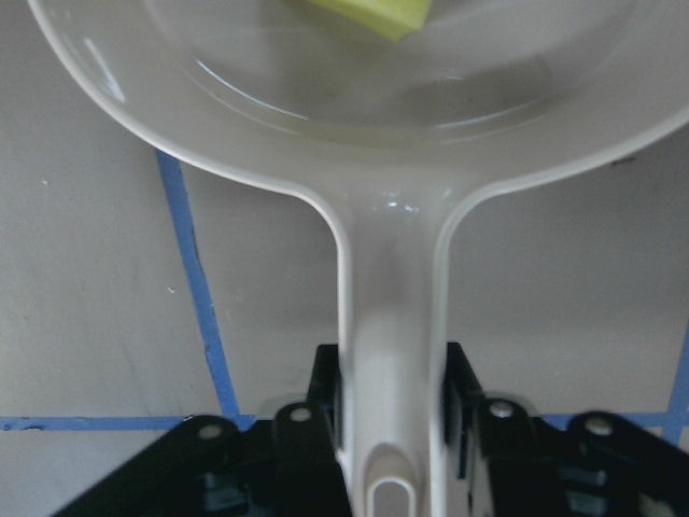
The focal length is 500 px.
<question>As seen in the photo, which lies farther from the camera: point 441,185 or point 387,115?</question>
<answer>point 387,115</answer>
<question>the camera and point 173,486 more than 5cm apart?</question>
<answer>yes</answer>
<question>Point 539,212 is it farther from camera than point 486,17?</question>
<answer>yes</answer>
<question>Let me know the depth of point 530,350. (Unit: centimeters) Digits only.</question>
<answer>25.3</answer>
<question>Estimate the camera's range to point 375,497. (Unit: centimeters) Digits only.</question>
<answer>15.2</answer>
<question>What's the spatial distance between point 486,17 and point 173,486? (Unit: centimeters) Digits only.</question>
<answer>16.8</answer>
